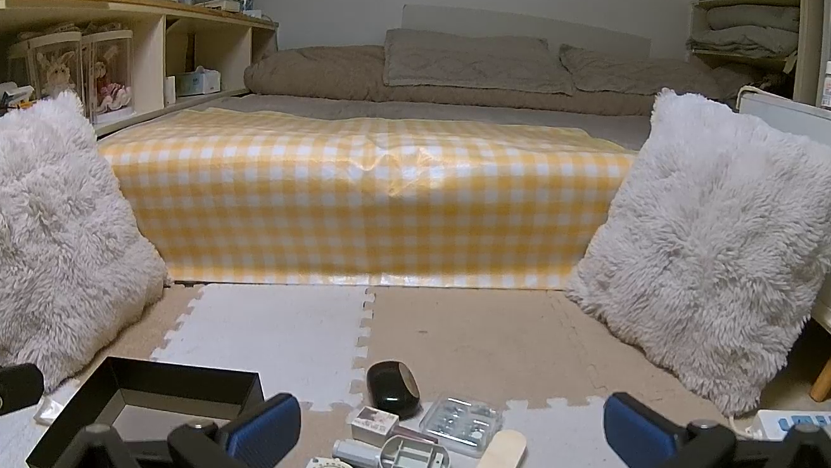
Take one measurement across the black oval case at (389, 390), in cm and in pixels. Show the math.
Real size ≈ 5.4 cm
Endpoints: (367, 392), (418, 389)
Size in the image = √((418 − 367)² + (392 − 389)²) = 51 px
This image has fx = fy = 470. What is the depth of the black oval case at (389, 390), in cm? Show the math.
Distance = focal length × real size ÷ size in the image = 470 × 5.4 ÷ 51 = 49.8 cm
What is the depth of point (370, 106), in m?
1.562
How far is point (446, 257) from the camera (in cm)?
75.1
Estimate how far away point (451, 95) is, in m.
1.634
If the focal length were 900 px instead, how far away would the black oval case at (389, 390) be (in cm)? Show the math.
Distance = focal length × real size ÷ size in the image = 900 × 5.4 ÷ 51 = 95.3 cm
